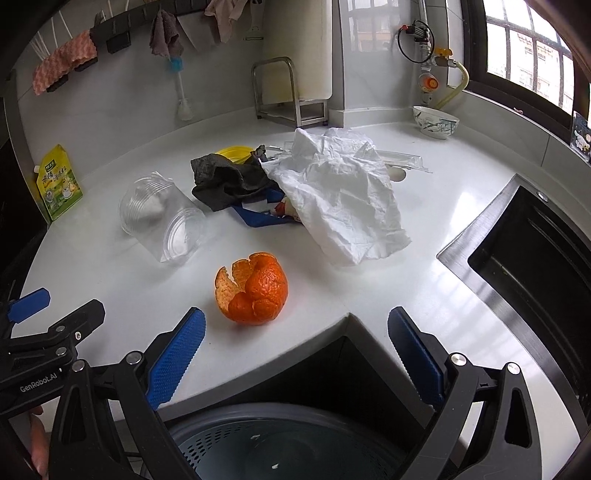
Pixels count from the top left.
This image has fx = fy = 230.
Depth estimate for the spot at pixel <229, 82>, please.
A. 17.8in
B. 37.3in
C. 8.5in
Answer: A
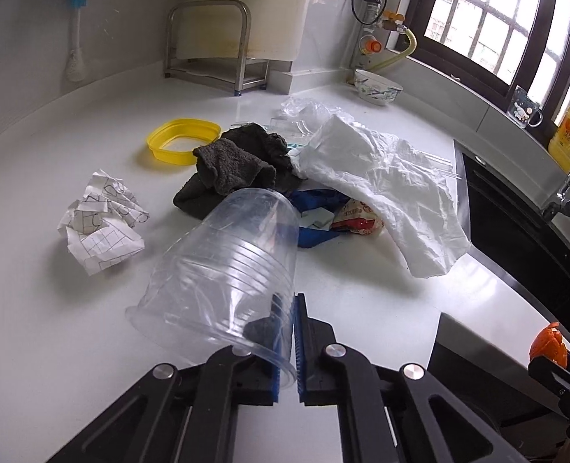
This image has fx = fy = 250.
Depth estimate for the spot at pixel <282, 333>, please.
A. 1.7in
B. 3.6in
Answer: B
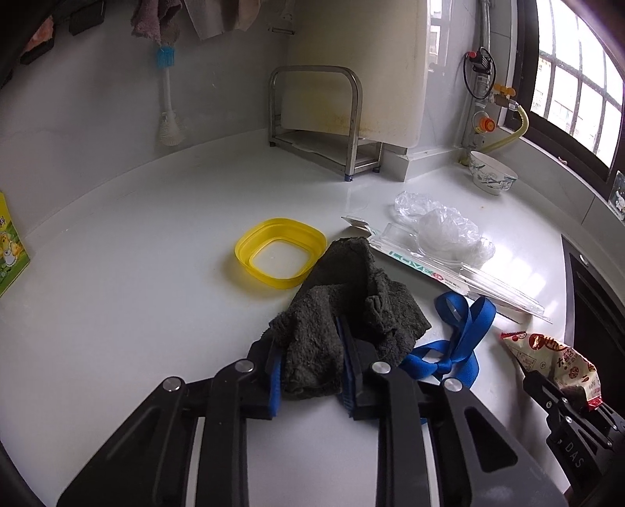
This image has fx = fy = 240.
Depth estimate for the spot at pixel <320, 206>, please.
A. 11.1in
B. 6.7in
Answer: A
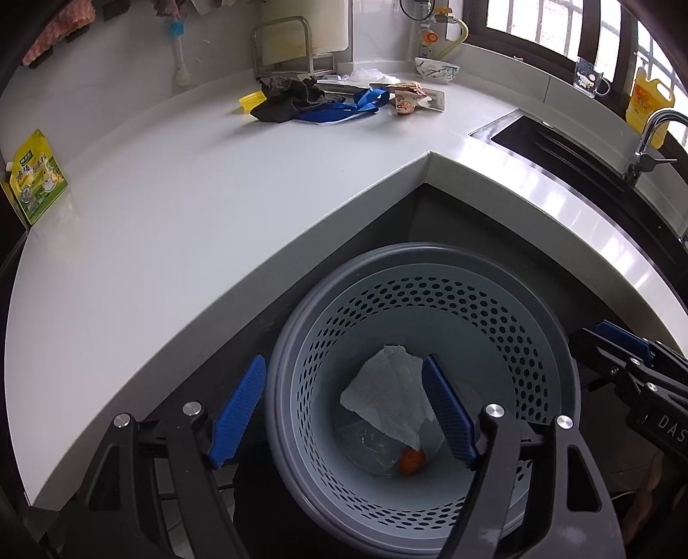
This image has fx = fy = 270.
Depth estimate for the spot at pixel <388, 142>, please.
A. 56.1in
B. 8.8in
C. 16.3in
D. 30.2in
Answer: B
